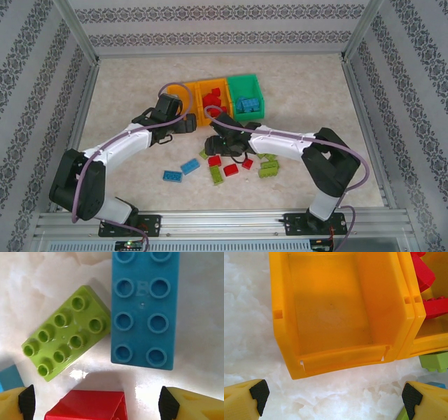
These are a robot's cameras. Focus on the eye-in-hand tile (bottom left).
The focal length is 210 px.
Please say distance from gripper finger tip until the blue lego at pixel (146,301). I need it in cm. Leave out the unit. 5.0
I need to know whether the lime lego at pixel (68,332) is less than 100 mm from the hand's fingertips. Yep
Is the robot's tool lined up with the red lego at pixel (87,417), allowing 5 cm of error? Yep
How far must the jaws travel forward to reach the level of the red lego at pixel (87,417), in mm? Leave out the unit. 5
